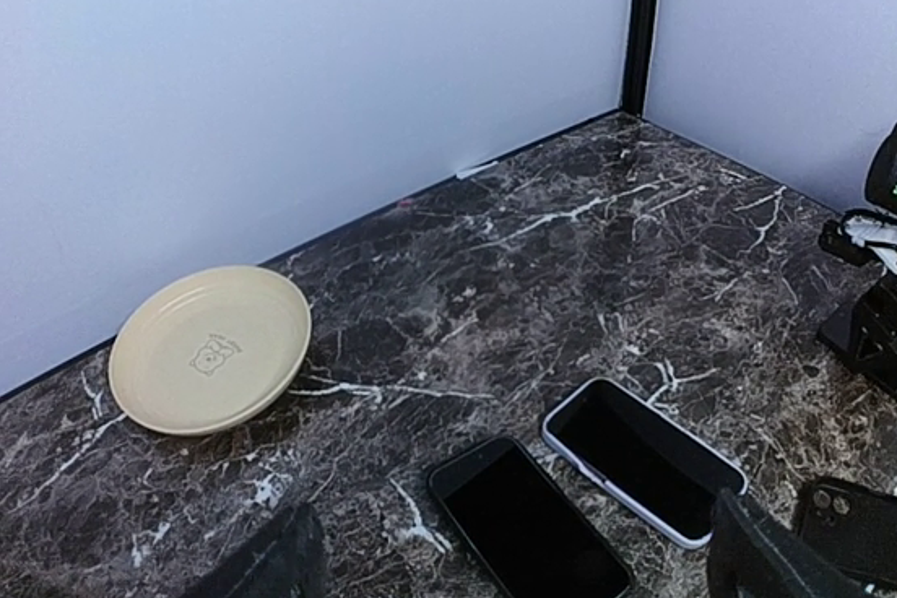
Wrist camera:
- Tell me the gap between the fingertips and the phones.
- The distance separating the phones from the fingertips is 28.1 cm.
